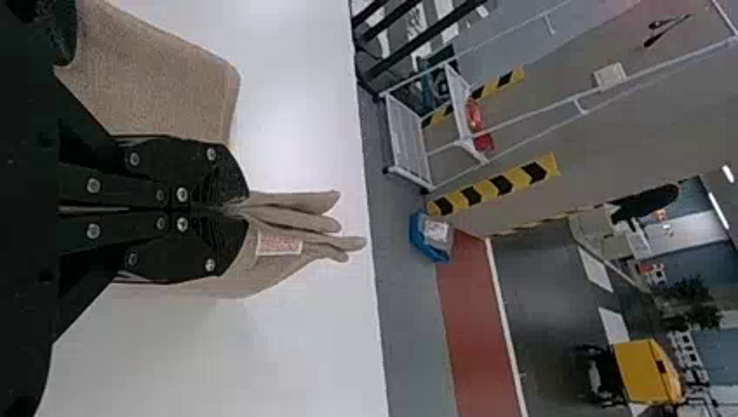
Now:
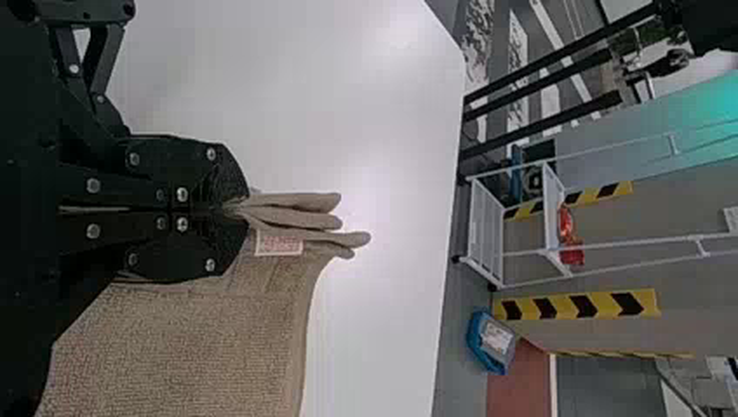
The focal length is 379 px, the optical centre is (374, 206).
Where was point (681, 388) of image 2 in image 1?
[594, 249]
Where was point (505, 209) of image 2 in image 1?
[421, 118]
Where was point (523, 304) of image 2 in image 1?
[452, 198]
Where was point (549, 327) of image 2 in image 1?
[477, 211]
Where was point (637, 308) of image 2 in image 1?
[543, 173]
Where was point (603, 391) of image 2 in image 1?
[534, 262]
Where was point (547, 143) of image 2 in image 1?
[447, 49]
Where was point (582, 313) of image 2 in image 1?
[501, 191]
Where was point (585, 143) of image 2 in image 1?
[479, 39]
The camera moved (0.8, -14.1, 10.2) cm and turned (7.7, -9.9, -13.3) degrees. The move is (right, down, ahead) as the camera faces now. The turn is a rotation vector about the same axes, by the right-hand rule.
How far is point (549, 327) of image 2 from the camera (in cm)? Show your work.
In image 1: (477, 211)
Lens distortion: small
Corrected for the turn = (477, 211) rotated by (-7.7, 9.9, 13.3) degrees = (543, 298)
Parallax in y = 298 - 327 = -29 px
Pixels from centre = 298 - 206 = 92 px
Depth = (focal length × move down - pixels from centre × move ahead) / parallax = (379 × (-14.1) - 92 × 10.2) / (-29) = (-5343.9 - 938.4) / (-29) = -6282.3 / (-29) = 216.6 cm
